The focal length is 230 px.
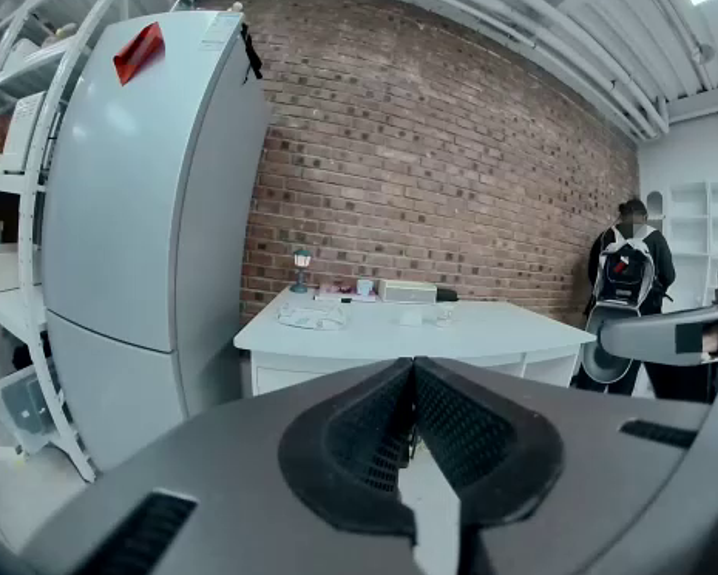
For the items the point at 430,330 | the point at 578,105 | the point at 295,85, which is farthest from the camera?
the point at 578,105

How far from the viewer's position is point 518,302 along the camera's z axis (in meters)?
1.29

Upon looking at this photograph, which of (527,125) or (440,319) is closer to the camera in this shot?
(440,319)

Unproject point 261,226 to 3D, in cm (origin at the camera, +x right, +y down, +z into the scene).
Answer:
(-44.6, -26.3, 103.1)

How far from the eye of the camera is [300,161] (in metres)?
0.98

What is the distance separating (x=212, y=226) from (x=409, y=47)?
136.2 cm

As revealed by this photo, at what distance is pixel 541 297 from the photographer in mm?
1312

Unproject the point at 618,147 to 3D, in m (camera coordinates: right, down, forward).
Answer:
(2.547, -1.333, 1.163)

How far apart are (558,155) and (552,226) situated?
0.55 meters

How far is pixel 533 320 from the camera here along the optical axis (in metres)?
0.86

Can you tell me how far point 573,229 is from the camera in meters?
1.25

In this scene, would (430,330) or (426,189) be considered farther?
(426,189)

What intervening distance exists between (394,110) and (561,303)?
5.783ft

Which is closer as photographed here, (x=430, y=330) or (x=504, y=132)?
(x=430, y=330)

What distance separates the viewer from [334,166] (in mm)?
1004

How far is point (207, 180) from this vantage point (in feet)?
1.86

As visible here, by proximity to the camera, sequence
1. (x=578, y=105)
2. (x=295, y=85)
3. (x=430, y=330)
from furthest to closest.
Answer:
1. (x=578, y=105)
2. (x=295, y=85)
3. (x=430, y=330)

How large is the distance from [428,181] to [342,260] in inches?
23.24

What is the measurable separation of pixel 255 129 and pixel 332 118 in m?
0.39

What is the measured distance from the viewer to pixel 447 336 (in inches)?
26.93

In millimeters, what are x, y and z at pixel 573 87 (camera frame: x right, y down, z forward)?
(1725, -1646, 974)

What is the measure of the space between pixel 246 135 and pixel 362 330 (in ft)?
2.53

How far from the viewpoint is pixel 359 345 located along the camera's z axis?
23.31 inches
